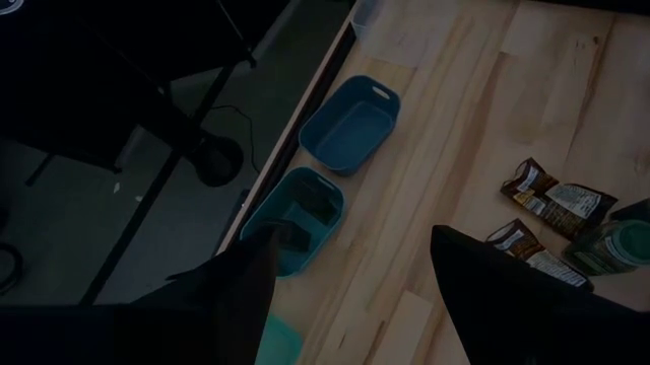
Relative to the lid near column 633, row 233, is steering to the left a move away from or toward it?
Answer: away from
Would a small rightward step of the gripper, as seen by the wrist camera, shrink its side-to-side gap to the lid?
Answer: yes
